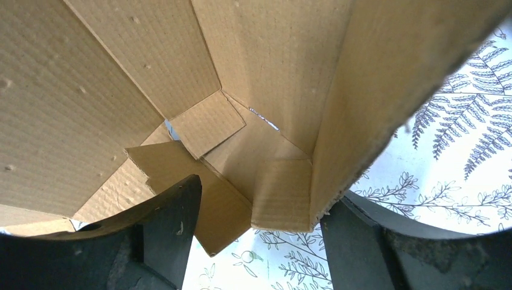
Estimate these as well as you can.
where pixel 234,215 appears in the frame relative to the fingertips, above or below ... below
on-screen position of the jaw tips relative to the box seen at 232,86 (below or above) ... below
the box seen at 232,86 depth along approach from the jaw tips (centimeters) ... 6.8
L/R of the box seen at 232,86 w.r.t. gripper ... left
